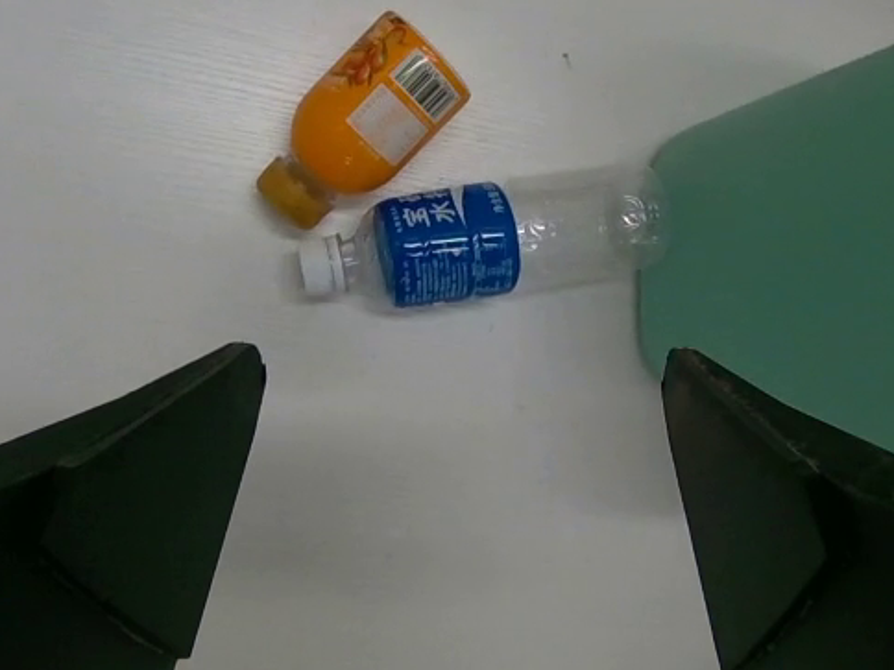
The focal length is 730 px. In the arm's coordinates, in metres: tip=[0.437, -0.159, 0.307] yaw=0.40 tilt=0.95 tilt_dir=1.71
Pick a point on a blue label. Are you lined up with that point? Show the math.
Blue label: at (447, 240)
Where the gripper would land if lowered straight down: (316, 317)
Gap right in the image ~ 0.062 m
Gap up in the image ~ 0.042 m
Image right, in the arm's axes = (cos(yaw), sin(yaw)) = (cos(0.40), sin(0.40)) = (0.921, 0.389)
Image up, in the arm's axes = (-sin(yaw), cos(yaw)) = (-0.389, 0.921)
Move = gap right * image right + gap up * image up = 0.062 * (0.921, 0.389) + 0.042 * (-0.389, 0.921) = (0.041, 0.063) m
New position = tip + move = (0.437, -0.159) + (0.041, 0.063) = (0.478, -0.096) m
Distance to move = sqrt(0.041**2 + 0.063**2) = 0.075 m
Lined up (within 0.02 m)? 0.075 >= 0.02, so no
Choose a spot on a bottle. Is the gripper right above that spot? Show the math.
Bottle: at (390, 93)
Where the gripper would land if lowered straight down: (316, 317)
Gap right in the image ~ 0.029 m
Gap up in the image ~ 0.115 m
Image right, in the arm's axes = (cos(yaw), sin(yaw)) = (cos(0.40), sin(0.40)) = (0.921, 0.389)
Image up, in the arm's axes = (-sin(yaw), cos(yaw)) = (-0.389, 0.921)
Move = gap right * image right + gap up * image up = 0.029 * (0.921, 0.389) + 0.115 * (-0.389, 0.921) = (-0.018, 0.117) m
New position = tip + move = (0.437, -0.159) + (-0.018, 0.117) = (0.419, -0.042) m
Distance to move = sqrt((-0.018)**2 + 0.117**2) = 0.118 m
Lined up (within 0.02 m)? 0.118 >= 0.02, so no
